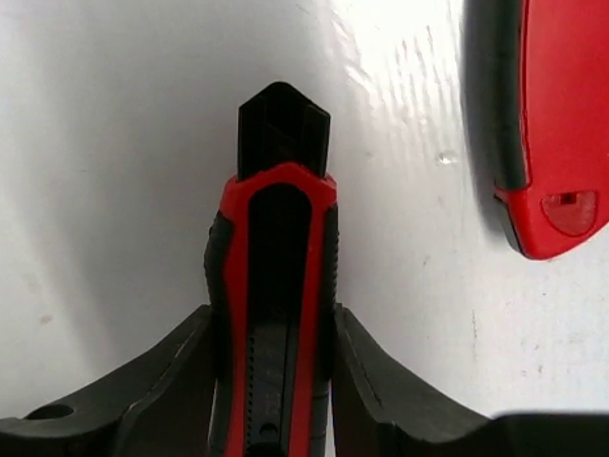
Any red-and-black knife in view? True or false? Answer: true
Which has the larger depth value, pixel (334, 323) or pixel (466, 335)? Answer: pixel (466, 335)
